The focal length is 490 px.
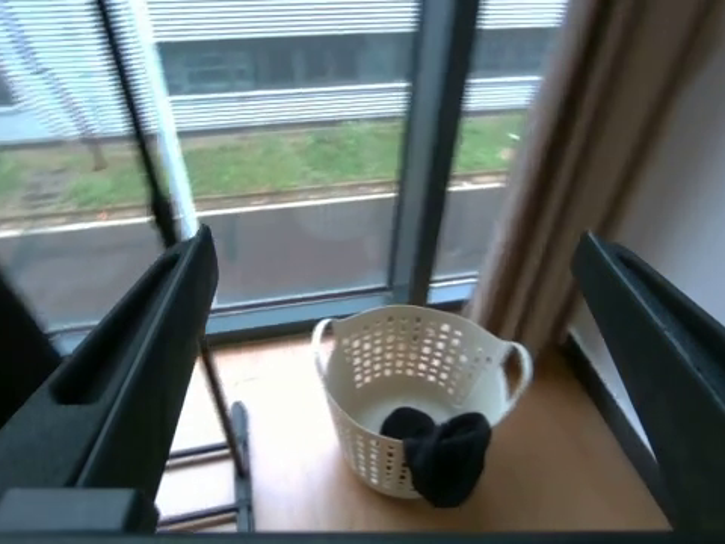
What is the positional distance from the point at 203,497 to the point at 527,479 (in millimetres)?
810

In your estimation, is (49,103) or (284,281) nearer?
(49,103)

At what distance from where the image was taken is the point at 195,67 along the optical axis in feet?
3.386

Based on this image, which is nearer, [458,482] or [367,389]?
[458,482]

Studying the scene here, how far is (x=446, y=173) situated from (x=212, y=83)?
1.866 ft

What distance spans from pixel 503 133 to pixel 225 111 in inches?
28.22

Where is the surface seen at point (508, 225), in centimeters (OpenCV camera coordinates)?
(34.8, -11.0, 117.3)

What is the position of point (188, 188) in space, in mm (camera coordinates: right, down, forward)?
(-439, -211, 1224)

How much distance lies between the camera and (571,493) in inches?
48.26

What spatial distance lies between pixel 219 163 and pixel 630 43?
90.5 cm

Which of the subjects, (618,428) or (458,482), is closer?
(458,482)

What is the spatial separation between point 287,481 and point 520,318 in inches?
29.65

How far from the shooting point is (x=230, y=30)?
0.999m

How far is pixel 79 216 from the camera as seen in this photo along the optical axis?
3.958 feet

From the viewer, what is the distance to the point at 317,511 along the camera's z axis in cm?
116.0

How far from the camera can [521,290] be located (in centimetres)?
129.3

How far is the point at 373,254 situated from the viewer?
1.542m

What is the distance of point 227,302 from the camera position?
1530mm

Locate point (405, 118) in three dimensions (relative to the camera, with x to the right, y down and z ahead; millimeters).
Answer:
(109, -389, 1242)

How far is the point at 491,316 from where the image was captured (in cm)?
139.3

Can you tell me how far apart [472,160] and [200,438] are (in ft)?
3.416
